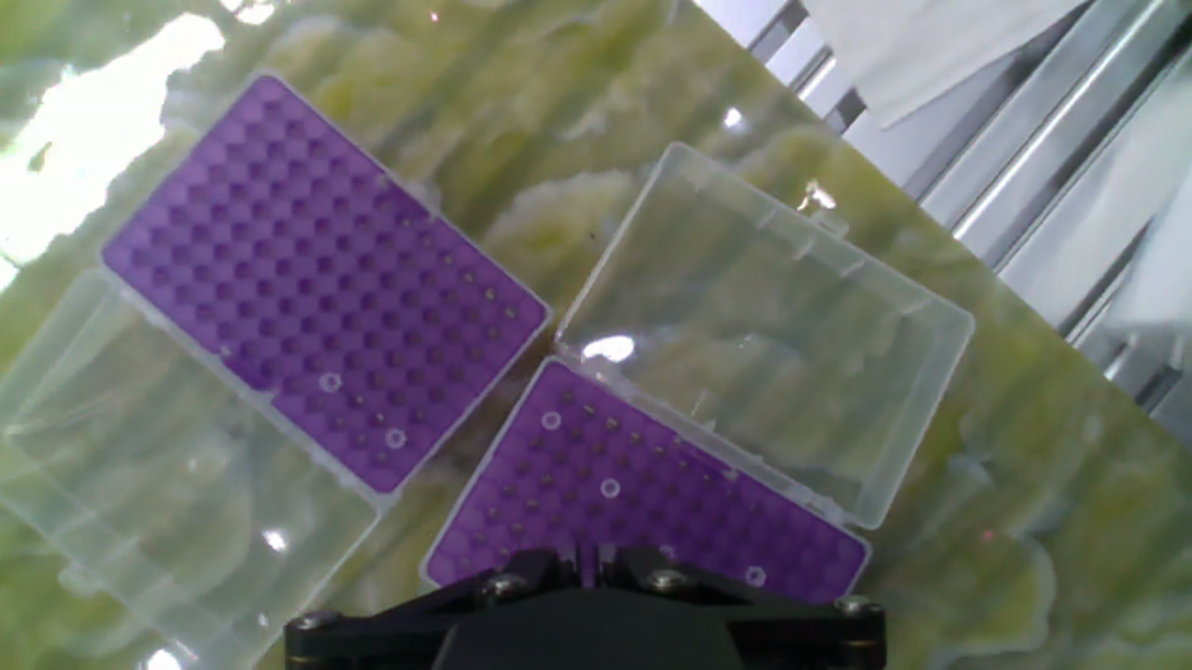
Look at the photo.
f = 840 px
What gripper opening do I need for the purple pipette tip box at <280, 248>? 8.1cm
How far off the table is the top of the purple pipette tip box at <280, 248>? 4.3cm
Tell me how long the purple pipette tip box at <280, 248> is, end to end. 12.0cm
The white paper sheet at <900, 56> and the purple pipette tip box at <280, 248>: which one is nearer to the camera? The purple pipette tip box
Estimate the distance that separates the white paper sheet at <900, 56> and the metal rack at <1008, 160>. 5.8cm
